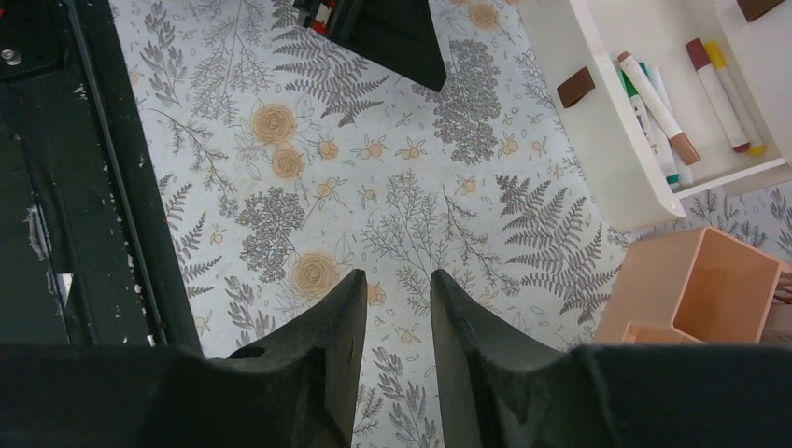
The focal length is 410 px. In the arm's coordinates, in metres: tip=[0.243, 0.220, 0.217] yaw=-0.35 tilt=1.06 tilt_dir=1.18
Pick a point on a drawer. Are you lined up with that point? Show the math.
Drawer: at (581, 32)
Where the gripper would land if it went straight down: (384, 294)
Offset right in the picture: about 0.160 m
Offset up in the picture: about 0.211 m
Picture right, in the arm's axes = (cos(yaw), sin(yaw)) = (cos(-0.35), sin(-0.35)) = (0.939, -0.343)
Picture up, in the arm's axes = (-sin(yaw), cos(yaw)) = (0.343, 0.939)
Move = offset right * picture right + offset up * picture up = 0.160 * (0.939, -0.343) + 0.211 * (0.343, 0.939) = (0.223, 0.143) m
New position = tip + move = (0.243, 0.220) + (0.223, 0.143) = (0.466, 0.363) m
Distance to move = sqrt(0.223^2 + 0.143^2) = 0.265 m
Lined up (within 0.02 m)? 0.265 >= 0.02, so no
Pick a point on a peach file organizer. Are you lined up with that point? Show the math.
Peach file organizer: at (664, 294)
Where the gripper would land if it went straight down: (384, 294)
Offset right in the picture: about 0.208 m
Offset up in the picture: about -0.004 m
Picture right, in the arm's axes = (cos(yaw), sin(yaw)) = (cos(-0.35), sin(-0.35)) = (0.939, -0.343)
Picture up, in the arm's axes = (-sin(yaw), cos(yaw)) = (0.343, 0.939)
Move = offset right * picture right + offset up * picture up = 0.208 * (0.939, -0.343) + (-0.004) * (0.343, 0.939) = (0.194, -0.075) m
New position = tip + move = (0.243, 0.220) + (0.194, -0.075) = (0.437, 0.145) m
Distance to move = sqrt(0.194^2 + (-0.075)^2) = 0.208 m
Lined up (within 0.02 m)? 0.208 >= 0.02, so no
